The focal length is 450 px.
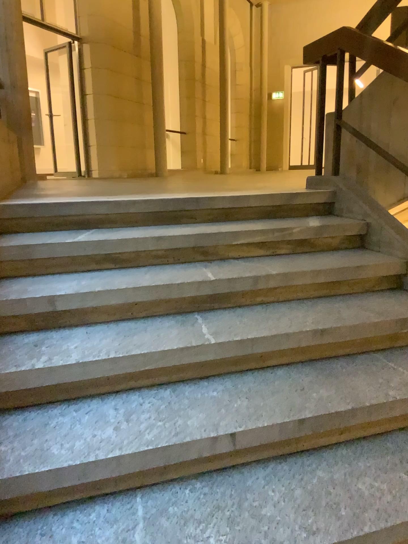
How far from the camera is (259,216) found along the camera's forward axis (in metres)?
2.66

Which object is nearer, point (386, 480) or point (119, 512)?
point (119, 512)

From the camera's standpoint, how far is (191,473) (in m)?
1.39

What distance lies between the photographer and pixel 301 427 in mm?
1451

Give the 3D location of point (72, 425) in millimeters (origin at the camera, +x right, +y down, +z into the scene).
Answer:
(-405, 492, 1400)

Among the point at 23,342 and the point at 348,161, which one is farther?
the point at 348,161

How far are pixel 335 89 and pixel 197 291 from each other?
191 centimetres

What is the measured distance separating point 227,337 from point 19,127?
3.46m

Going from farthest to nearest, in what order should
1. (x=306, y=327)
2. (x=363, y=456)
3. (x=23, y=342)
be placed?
(x=306, y=327) → (x=23, y=342) → (x=363, y=456)

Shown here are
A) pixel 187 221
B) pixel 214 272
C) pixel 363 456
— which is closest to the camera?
pixel 363 456

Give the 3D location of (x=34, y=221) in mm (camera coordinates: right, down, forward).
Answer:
(-857, -228, 2293)

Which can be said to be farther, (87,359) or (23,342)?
(23,342)

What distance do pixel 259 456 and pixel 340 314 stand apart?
2.40 ft

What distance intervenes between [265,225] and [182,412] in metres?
1.25

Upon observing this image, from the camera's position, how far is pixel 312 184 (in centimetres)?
289

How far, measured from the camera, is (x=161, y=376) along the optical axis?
1662mm

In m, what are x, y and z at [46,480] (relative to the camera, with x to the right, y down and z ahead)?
(-0.42, 0.58, 1.23)

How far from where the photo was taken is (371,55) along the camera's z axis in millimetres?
2387

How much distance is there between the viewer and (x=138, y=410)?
1.48 metres

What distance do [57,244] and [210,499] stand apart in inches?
50.3

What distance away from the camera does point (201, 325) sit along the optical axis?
182cm

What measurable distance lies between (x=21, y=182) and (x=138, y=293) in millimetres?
2303

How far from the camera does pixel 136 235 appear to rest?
2.17 m
